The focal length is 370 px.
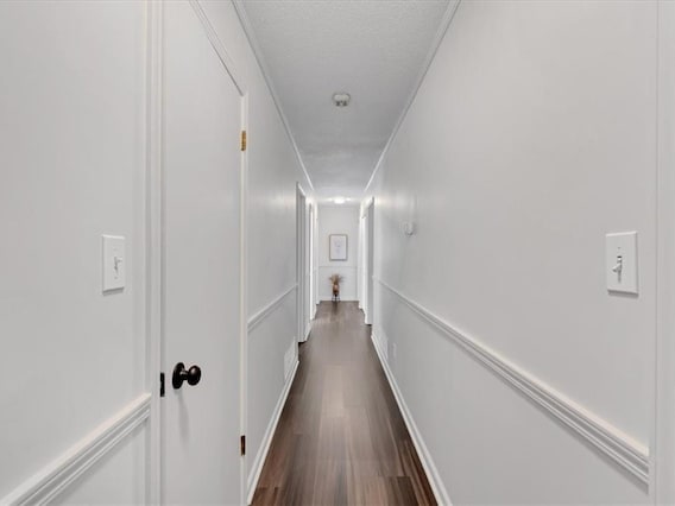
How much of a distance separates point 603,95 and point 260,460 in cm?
226

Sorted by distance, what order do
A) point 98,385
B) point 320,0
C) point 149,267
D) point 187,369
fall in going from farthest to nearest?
point 320,0, point 187,369, point 149,267, point 98,385

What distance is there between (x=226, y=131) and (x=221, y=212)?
1.12ft

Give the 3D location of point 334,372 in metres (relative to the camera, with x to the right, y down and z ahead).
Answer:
(-0.03, 1.23, 3.78)

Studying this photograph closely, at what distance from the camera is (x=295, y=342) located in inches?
154

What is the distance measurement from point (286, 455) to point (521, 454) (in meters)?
1.60

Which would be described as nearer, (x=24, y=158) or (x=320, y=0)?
(x=24, y=158)

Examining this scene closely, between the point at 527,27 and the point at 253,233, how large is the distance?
1451mm

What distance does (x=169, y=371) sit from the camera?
1.02 metres

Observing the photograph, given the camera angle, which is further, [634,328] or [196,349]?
[196,349]

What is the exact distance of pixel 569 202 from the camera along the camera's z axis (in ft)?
2.72

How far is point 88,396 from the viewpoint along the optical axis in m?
0.72

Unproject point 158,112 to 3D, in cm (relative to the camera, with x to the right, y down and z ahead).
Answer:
(-46, -36, 95)

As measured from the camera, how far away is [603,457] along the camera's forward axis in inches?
29.2

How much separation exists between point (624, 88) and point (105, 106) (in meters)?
1.01

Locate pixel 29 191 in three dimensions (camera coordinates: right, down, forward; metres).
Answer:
(-0.48, -0.10, 0.58)

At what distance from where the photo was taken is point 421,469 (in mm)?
2102

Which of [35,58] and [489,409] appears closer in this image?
[35,58]

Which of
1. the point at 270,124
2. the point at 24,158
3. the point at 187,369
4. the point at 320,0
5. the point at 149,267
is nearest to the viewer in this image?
the point at 24,158

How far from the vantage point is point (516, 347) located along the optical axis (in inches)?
42.6

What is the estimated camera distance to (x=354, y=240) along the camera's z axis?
29.0 feet

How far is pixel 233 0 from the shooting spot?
1.61 m

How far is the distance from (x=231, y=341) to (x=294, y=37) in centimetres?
158
